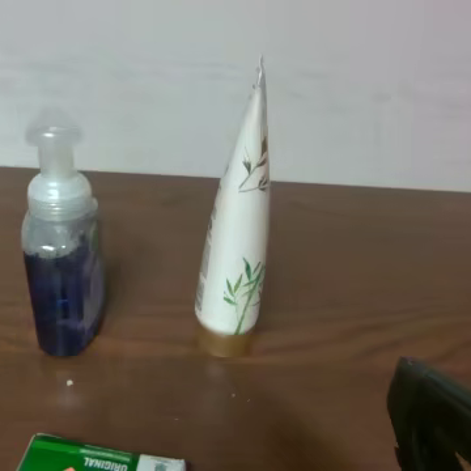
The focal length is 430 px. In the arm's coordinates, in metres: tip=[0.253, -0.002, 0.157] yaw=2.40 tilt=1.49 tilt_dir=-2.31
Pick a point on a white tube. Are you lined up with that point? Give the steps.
White tube: at (232, 272)
Where the gripper would land if lowered straight down: below the image
Offset right in the image ≈ 0.036 m
Offset up in the image ≈ 0.164 m
Image right, in the arm's axes = (cos(yaw), sin(yaw)) = (cos(2.40), sin(2.40)) = (-0.737, 0.675)
Image up, in the arm's axes = (-sin(yaw), cos(yaw)) = (-0.675, -0.737)
Move = offset right · image right + offset up · image up = 0.036 · (-0.737, 0.675) + 0.164 · (-0.675, -0.737) = (-0.137, -0.097) m
Goal = tip + move = (0.253, -0.002) + (-0.137, -0.097) = (0.116, -0.099) m
Distance to move = √((-0.137)² + (-0.097)²) = 0.168 m
Lined up (within 0.02 m)? 0.168 ≥ 0.02, so no
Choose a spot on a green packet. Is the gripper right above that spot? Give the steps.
Green packet: at (52, 449)
Where the gripper would land if lowered straight down: below the image
Offset right in the image ≈ -0.066 m
Offset up in the image ≈ 0.075 m
Image right, in the arm's axes = (cos(yaw), sin(yaw)) = (cos(2.40), sin(2.40)) = (-0.737, 0.675)
Image up, in the arm's axes = (-sin(yaw), cos(yaw)) = (-0.675, -0.737)
Move = offset right · image right + offset up · image up = -0.066 · (-0.737, 0.675) + 0.075 · (-0.675, -0.737) = (-0.002, -0.100) m
Goal = tip + move = (0.253, -0.002) + (-0.002, -0.100) = (0.251, -0.102) m
Distance to move = √((-0.002)² + (-0.100)²) = 0.100 m
Lined up (within 0.02 m)? 0.100 ≥ 0.02, so no
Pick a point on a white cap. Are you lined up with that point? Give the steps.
White cap: at (60, 202)
Where the gripper would land if lowered straight down: below the image
Offset right in the image ≈ -0.076 m
Offset up in the image ≈ 0.180 m
Image right, in the arm's axes = (cos(yaw), sin(yaw)) = (cos(2.40), sin(2.40)) = (-0.737, 0.675)
Image up, in the arm's axes = (-sin(yaw), cos(yaw)) = (-0.675, -0.737)
Move = offset right · image right + offset up · image up = -0.076 · (-0.737, 0.675) + 0.180 · (-0.675, -0.737) = (-0.065, -0.184) m
Goal = tip + move = (0.253, -0.002) + (-0.065, -0.184) = (0.188, -0.186) m
Distance to move = √((-0.065)² + (-0.184)²) = 0.195 m
Lined up (within 0.02 m)? 0.195 ≥ 0.02, so no
